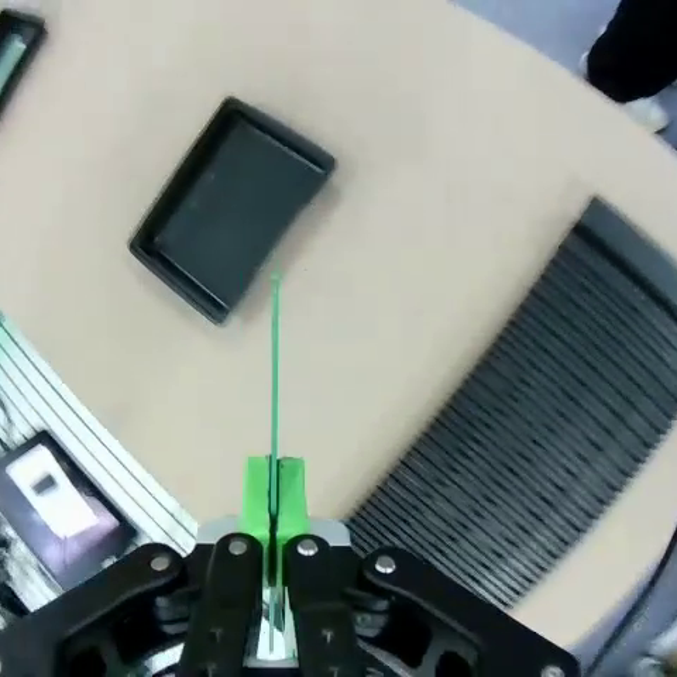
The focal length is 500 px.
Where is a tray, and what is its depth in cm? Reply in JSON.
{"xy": [251, 172], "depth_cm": 48.5}
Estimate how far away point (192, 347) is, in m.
0.51
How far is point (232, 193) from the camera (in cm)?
49.2
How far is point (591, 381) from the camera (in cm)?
36.0
